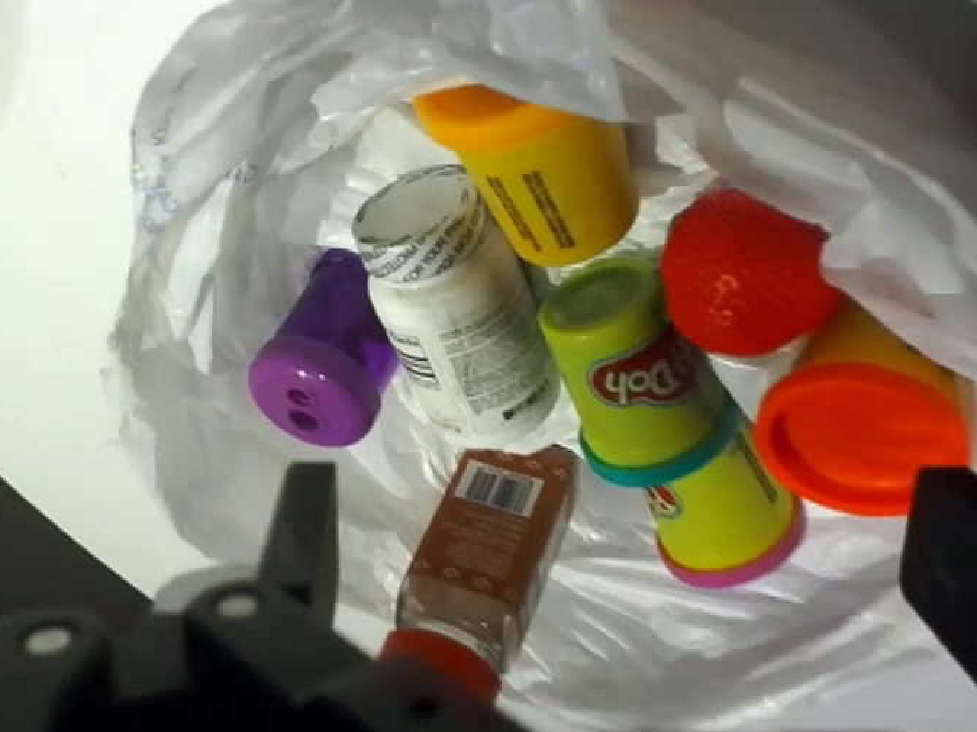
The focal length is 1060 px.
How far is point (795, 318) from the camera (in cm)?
26.5
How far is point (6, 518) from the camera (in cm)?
231.7
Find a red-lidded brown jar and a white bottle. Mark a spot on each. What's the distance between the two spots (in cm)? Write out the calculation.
Red-lidded brown jar: pixel (492, 538), depth: about 37.6 cm
White bottle: pixel (460, 319), depth: about 30.9 cm
Difference in the image plane: about 7.6 cm
Depth difference = 37.6 - 30.9 = 6.7 cm
Distance = sqrt(difference in the image plane^2 + depth difference^2) = sqrt(7.6^2 + 6.7^2) = 10.1 cm
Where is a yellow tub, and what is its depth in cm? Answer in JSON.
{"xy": [542, 181], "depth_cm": 25.7}
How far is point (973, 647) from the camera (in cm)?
14.0
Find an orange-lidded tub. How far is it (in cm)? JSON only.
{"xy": [861, 435], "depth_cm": 26.7}
